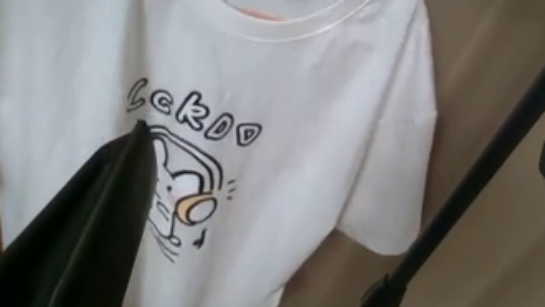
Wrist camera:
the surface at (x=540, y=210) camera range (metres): 0.644
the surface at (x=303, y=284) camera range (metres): 1.056
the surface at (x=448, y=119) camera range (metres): 0.687
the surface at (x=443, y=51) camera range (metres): 0.655
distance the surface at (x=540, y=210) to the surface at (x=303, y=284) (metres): 0.532
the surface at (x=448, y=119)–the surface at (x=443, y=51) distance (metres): 0.090
